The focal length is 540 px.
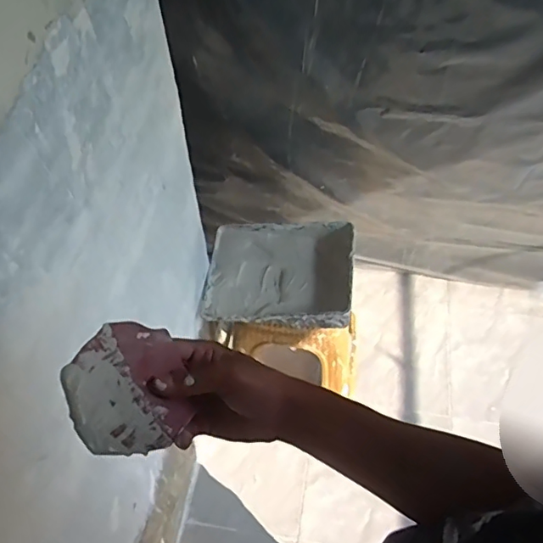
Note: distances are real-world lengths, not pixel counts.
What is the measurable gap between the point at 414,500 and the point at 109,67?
58.6cm

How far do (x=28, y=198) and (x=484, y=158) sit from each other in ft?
3.30

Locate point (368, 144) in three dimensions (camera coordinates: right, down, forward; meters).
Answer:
(0.219, -0.286, 1.214)

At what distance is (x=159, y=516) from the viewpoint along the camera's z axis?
115.0 centimetres

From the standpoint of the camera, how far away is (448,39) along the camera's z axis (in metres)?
0.92

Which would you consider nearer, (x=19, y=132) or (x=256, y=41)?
(x=19, y=132)

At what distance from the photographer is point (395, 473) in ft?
1.49

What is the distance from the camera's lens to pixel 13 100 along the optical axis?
50.0 cm

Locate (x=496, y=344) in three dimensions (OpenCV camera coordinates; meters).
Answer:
(0.740, 0.241, 1.769)

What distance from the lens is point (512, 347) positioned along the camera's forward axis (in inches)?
69.18

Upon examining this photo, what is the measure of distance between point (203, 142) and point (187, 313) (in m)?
0.41

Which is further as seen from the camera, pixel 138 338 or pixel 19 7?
pixel 19 7

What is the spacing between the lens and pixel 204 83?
1.11 m

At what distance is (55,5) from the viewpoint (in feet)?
1.78

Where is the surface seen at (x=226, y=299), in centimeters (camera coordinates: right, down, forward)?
(-10.5, 6.5, 126.9)

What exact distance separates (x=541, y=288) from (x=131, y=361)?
5.048 ft

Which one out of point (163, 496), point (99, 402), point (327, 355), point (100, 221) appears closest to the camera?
point (99, 402)

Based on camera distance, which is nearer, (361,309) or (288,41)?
(288,41)

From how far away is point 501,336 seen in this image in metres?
1.75

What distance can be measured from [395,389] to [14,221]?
1.28 meters

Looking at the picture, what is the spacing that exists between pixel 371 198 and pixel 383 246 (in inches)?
10.38

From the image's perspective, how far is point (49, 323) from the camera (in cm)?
60.3

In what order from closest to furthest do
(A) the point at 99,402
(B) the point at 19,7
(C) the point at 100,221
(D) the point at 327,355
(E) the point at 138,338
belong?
(A) the point at 99,402
(E) the point at 138,338
(B) the point at 19,7
(C) the point at 100,221
(D) the point at 327,355
